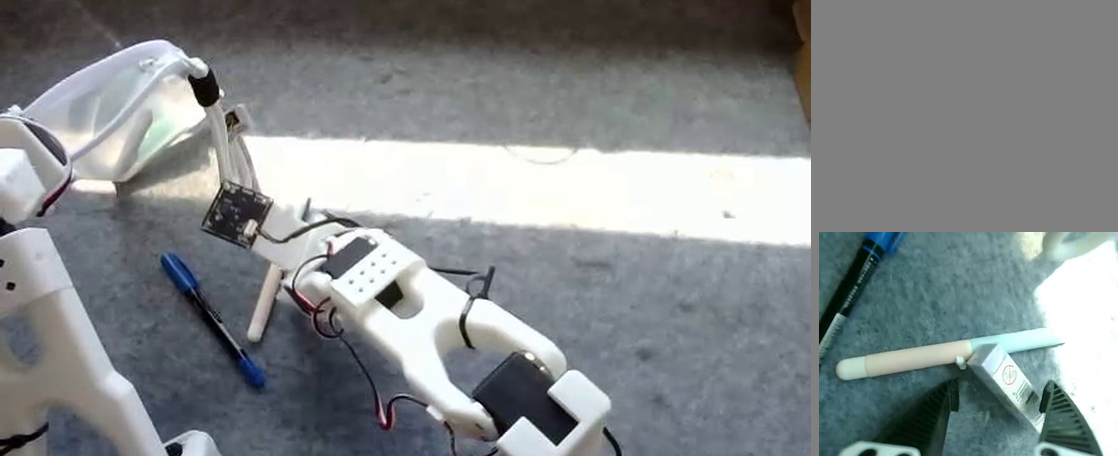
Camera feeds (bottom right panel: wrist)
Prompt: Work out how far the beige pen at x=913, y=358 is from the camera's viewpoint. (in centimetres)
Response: 12 cm

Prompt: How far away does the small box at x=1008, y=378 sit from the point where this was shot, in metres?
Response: 0.12 m

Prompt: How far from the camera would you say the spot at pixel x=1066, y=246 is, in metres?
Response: 0.15 m

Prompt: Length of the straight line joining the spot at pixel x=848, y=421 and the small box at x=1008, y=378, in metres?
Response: 0.09 m

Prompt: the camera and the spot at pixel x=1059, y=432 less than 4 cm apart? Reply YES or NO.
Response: NO

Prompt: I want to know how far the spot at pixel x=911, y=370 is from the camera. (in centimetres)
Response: 13 cm

